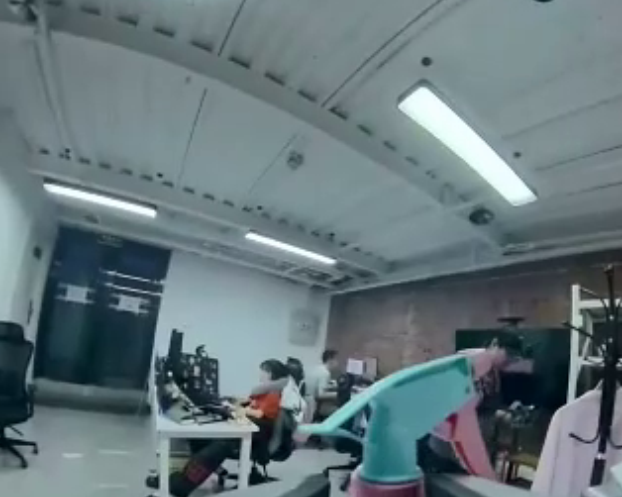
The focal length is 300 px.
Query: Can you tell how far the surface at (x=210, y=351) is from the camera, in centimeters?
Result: 480.0 centimeters.
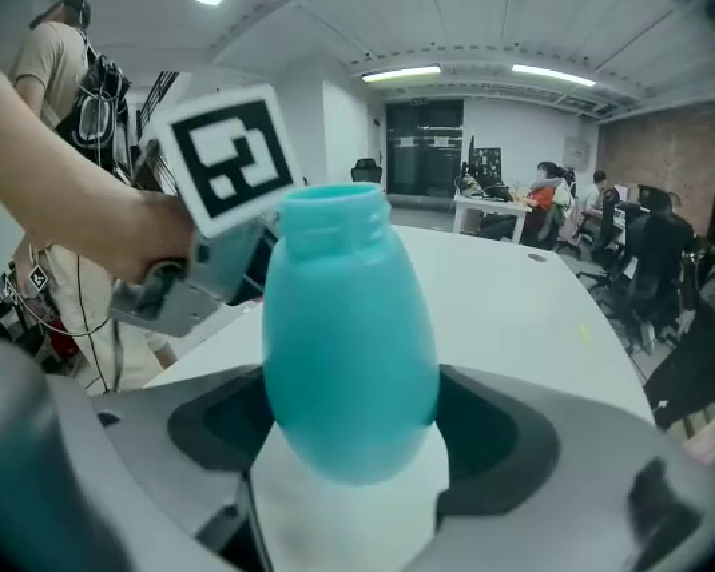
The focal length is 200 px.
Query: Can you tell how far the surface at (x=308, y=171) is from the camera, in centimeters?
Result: 308.5 centimeters.
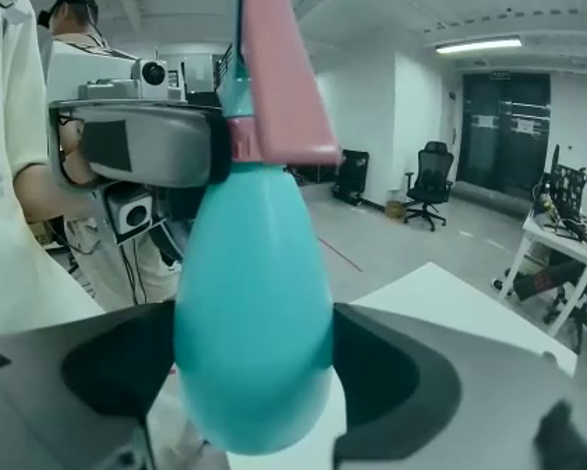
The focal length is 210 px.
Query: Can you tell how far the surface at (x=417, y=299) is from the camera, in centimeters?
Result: 60.8 centimeters.
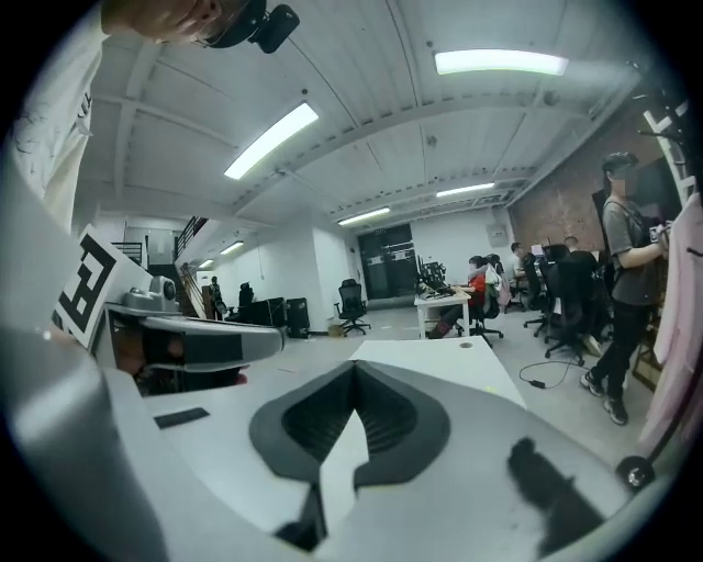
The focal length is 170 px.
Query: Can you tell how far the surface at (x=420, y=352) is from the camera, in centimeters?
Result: 66.3 centimeters.
